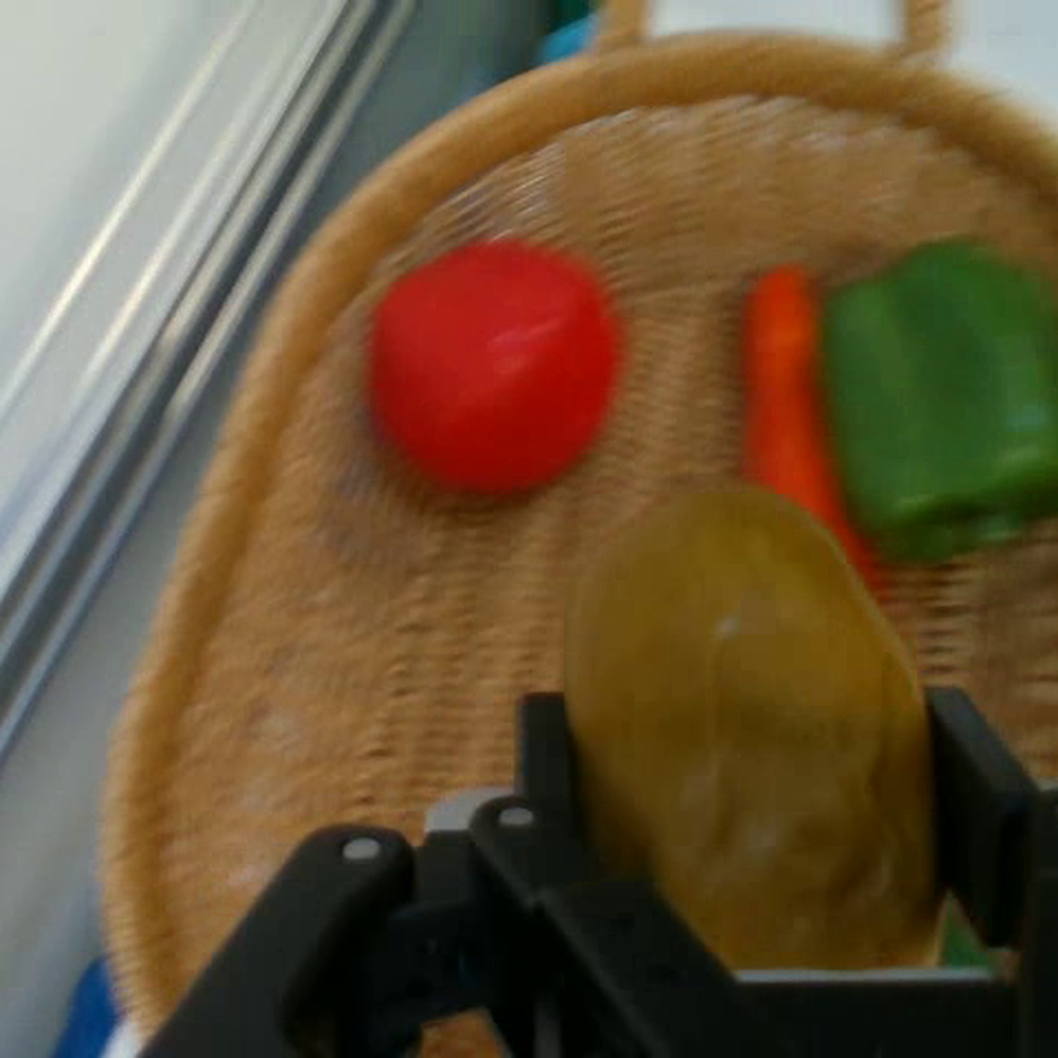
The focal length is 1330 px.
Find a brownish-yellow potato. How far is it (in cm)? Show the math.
Pixel: (746, 704)
Endpoints: (578, 744), (927, 718)
Size in the image = √((927 - 578)² + (744 - 718)²) = 350 px
Physical size ≈ 4.4 cm
Distance from the camera = focal length × physical size / size in the image = 1330 × 4.4 / 350 = 16.7 cm
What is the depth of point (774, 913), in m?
0.15
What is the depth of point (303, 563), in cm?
41.2
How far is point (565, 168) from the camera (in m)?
0.44
